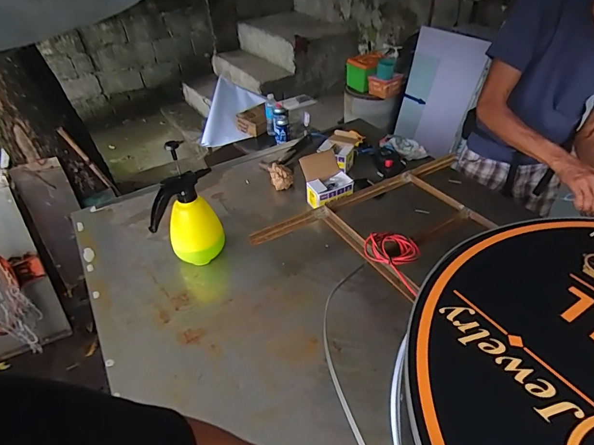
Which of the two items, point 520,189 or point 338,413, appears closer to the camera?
point 338,413

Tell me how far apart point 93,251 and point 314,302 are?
2.285ft

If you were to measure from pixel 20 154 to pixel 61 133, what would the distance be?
21.4cm

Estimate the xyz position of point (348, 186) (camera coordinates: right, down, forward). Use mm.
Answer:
(163, -114, 1213)

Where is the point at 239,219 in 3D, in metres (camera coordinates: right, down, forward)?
(-0.191, -0.012, 1.268)

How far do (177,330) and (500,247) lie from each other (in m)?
0.76

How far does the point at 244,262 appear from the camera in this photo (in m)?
1.08

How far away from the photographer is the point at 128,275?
3.515 ft

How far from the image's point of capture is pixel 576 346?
65.8 centimetres

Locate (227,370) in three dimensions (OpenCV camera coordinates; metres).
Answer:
(-0.146, 0.313, 0.816)

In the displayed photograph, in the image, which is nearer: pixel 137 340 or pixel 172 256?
pixel 137 340

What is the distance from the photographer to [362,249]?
96.7cm

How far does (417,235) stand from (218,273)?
551 millimetres

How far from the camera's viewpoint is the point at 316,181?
121.4cm

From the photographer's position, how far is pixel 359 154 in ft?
4.76

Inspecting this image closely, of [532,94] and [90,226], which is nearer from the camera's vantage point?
[532,94]

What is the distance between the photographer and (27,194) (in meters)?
1.83

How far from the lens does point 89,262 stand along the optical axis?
112.7 centimetres

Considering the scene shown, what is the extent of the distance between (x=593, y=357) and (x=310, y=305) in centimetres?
55.0

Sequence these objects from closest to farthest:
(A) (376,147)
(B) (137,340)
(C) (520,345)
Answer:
(C) (520,345) < (B) (137,340) < (A) (376,147)

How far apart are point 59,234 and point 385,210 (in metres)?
1.60

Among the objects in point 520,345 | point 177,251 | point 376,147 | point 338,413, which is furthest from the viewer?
point 376,147

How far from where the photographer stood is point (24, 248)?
178.6 centimetres
